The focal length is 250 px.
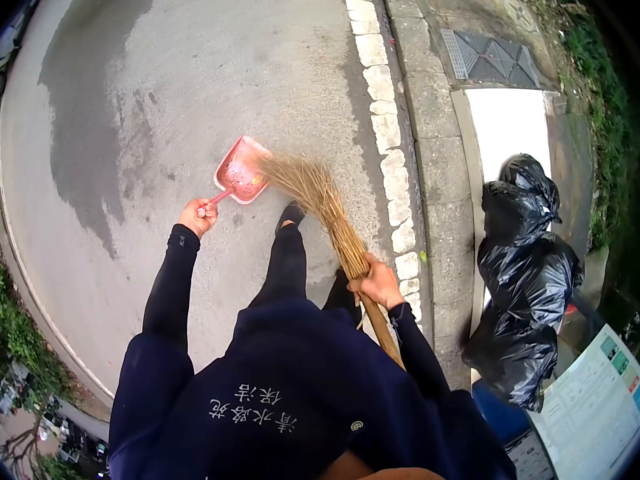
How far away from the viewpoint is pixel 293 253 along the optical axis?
0.864 metres

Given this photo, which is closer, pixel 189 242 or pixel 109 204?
pixel 189 242

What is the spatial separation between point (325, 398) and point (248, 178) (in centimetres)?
109.9

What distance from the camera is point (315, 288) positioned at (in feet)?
4.618

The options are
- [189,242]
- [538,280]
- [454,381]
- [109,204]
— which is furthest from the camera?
[454,381]

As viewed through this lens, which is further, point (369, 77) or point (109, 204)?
point (109, 204)

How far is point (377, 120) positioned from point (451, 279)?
1.058 metres

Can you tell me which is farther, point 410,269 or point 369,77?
point 410,269

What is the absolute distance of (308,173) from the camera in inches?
34.10

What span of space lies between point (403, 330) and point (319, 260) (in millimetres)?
930

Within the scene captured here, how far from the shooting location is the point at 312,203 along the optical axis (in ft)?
2.632

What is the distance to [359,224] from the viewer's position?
4.239ft

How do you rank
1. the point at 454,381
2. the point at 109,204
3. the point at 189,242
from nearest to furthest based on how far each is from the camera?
1. the point at 189,242
2. the point at 109,204
3. the point at 454,381

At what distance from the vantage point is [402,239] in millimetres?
1350

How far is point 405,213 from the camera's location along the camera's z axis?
1.286 m

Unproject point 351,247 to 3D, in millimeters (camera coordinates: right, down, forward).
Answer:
(77, 18, 604)

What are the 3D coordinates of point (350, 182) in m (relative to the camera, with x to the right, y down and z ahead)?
(0.156, -0.290, 1.208)

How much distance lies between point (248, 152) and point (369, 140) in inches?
23.62

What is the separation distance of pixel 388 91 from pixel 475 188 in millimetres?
686

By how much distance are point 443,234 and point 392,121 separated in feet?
2.258

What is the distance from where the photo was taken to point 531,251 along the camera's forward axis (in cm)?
100.9

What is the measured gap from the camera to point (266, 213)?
1.238 metres

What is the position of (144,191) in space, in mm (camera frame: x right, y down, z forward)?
(-1021, -295, 1149)
